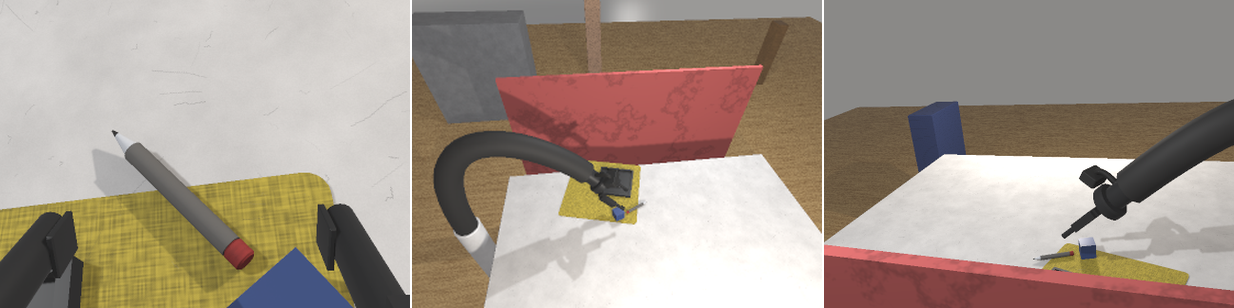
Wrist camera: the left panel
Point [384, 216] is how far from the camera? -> approximately 0.200 meters
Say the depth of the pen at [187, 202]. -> approximately 0.205 meters
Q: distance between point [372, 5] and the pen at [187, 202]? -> approximately 0.161 meters
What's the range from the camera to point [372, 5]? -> approximately 0.259 meters
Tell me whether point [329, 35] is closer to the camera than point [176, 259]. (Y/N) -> N
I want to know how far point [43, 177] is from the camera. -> approximately 0.239 meters
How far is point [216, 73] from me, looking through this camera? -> approximately 0.253 meters
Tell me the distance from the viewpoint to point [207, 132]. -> approximately 0.236 meters
